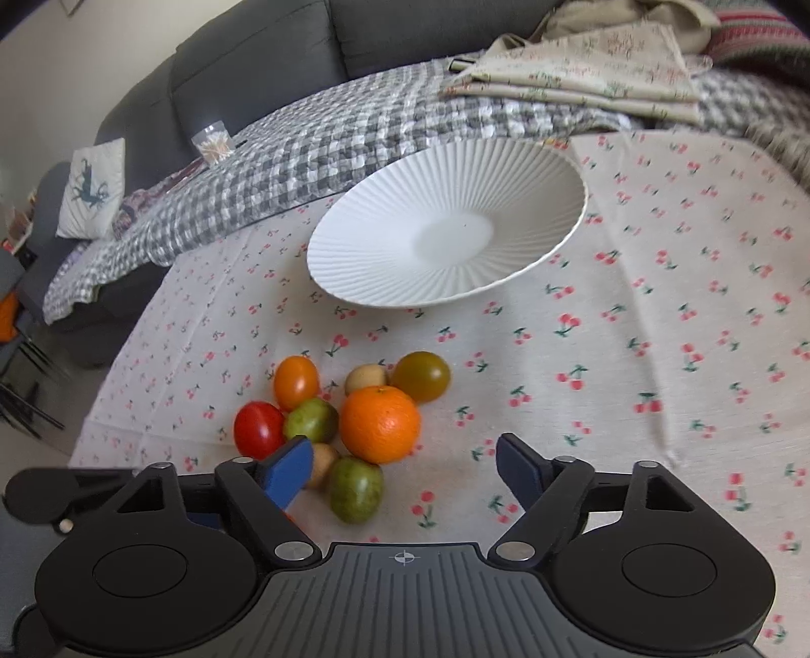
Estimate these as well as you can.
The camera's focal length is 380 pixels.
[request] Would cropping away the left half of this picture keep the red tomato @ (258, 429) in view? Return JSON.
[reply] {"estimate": "no"}
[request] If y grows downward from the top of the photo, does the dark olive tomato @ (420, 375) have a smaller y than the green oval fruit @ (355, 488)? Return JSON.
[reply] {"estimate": "yes"}
